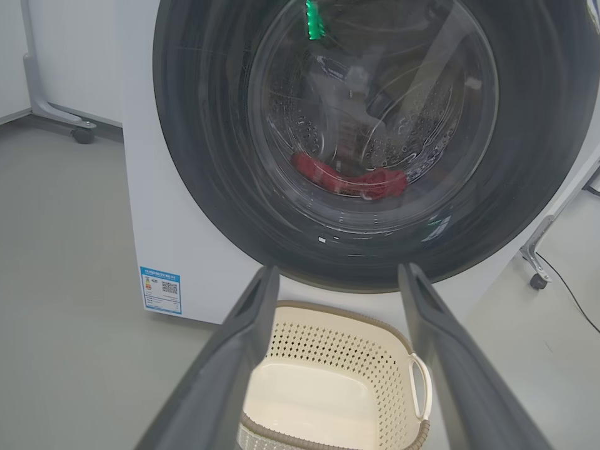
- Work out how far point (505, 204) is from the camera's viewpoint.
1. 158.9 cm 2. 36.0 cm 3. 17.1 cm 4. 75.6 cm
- 2
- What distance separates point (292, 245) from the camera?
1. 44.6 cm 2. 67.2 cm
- 1
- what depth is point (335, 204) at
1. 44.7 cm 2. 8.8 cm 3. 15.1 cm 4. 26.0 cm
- 1
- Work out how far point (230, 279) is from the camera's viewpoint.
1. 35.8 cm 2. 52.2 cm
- 2
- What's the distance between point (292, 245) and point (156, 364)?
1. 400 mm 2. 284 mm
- 2
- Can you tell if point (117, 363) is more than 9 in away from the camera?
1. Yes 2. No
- 1
